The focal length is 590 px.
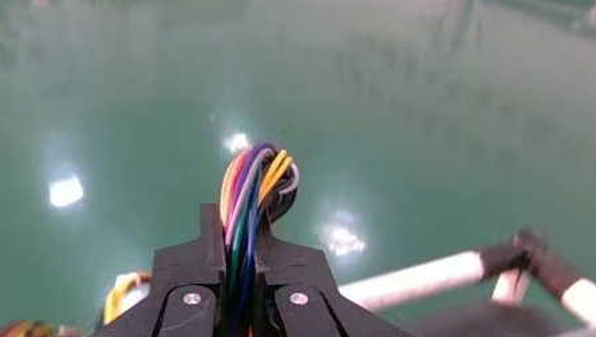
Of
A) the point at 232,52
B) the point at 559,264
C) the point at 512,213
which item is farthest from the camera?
the point at 232,52

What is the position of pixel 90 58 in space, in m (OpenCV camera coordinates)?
(-1.113, -0.597, 3.047)

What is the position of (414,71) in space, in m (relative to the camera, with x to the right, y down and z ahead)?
(0.557, -0.475, 3.099)

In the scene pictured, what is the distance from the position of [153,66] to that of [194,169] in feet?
3.28

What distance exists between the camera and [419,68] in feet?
10.25

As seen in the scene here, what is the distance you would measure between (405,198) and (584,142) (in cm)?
88.4

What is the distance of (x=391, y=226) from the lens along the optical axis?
2.01 metres

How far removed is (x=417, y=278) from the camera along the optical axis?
56.2cm

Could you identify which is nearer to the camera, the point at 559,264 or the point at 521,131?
the point at 559,264

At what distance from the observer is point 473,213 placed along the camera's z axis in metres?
2.10

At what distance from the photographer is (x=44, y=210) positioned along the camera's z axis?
1937 mm

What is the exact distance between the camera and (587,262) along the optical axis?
1930 millimetres

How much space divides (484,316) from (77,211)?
1630 millimetres

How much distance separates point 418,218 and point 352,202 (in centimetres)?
22.4

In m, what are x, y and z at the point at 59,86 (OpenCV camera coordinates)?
(-1.164, -0.409, 2.745)

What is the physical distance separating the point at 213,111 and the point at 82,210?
0.86 meters

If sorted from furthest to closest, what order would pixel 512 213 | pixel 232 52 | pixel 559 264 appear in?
1. pixel 232 52
2. pixel 512 213
3. pixel 559 264

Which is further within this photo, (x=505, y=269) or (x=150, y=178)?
(x=150, y=178)

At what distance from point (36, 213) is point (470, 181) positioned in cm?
156.7

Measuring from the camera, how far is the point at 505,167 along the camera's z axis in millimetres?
2372

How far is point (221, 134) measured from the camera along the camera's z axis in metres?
2.46

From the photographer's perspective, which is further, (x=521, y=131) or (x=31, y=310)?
(x=521, y=131)

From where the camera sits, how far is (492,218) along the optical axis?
2.09 meters
